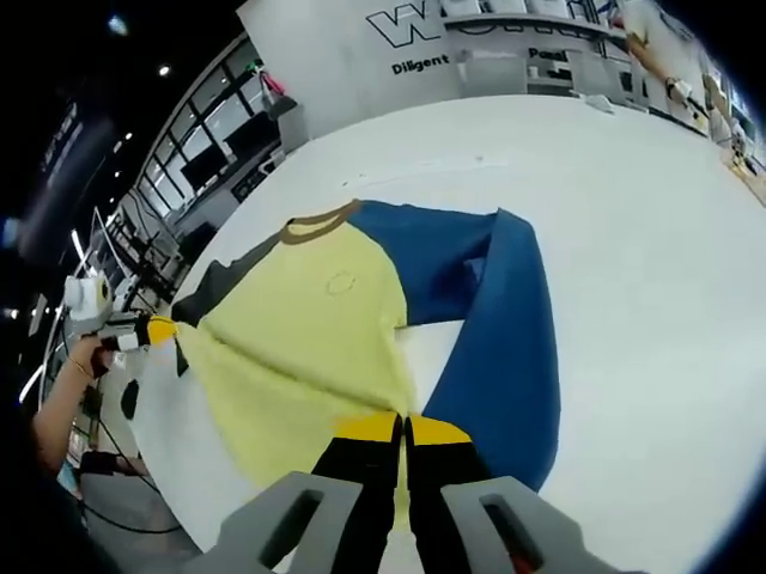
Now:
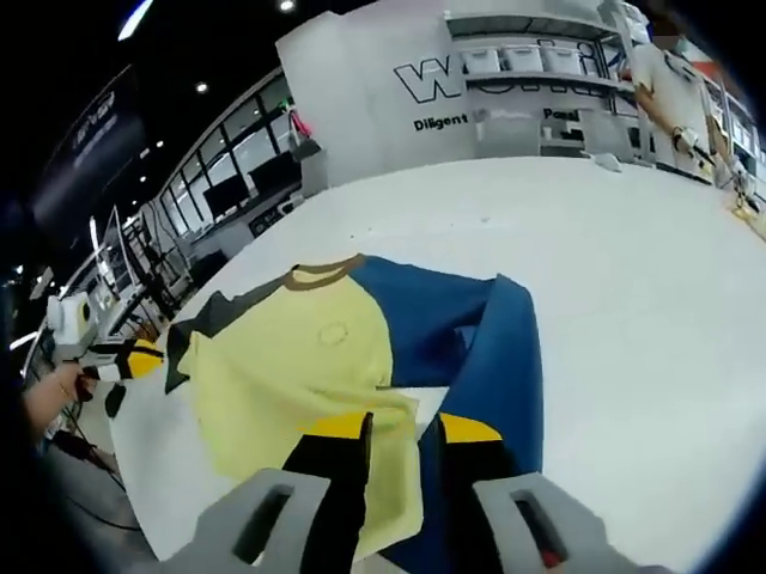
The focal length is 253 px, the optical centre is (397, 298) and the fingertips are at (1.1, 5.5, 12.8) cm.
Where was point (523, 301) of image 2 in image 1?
[526, 236]
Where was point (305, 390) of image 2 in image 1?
[319, 348]
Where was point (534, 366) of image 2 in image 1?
[542, 299]
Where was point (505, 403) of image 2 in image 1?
[516, 345]
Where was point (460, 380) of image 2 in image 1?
[473, 315]
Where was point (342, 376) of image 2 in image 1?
[356, 324]
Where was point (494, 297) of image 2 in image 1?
[499, 231]
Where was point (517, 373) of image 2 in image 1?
[526, 311]
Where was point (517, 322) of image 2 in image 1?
[523, 255]
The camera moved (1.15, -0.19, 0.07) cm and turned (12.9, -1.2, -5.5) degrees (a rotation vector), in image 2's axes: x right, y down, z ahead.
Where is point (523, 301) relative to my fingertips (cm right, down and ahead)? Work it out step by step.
Match in image 1: (526, 236)
Lens distortion: too large to triangulate
Depth ≈ 18.3 cm
Right of the camera ≈ 10.0 cm
Down from the camera ≈ 0.2 cm
Offset = (right, down, depth) − fingertips = (10.0, 0.2, 18.3) − (1.1, 5.5, 12.8) = (8.9, -5.3, 5.5) cm
Would closing now pinch that exact spot? no
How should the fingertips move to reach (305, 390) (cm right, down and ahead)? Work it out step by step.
Match in image 1: (319, 348)
Lens distortion: too large to triangulate
Depth ≈ 18.4 cm
Right of the camera ≈ -7.4 cm
Down from the camera ≈ 7.4 cm
Offset = (right, down, depth) − fingertips = (-7.4, 7.4, 18.4) − (1.1, 5.5, 12.8) = (-8.5, 1.9, 5.6) cm
Would closing now pinch that exact spot? no
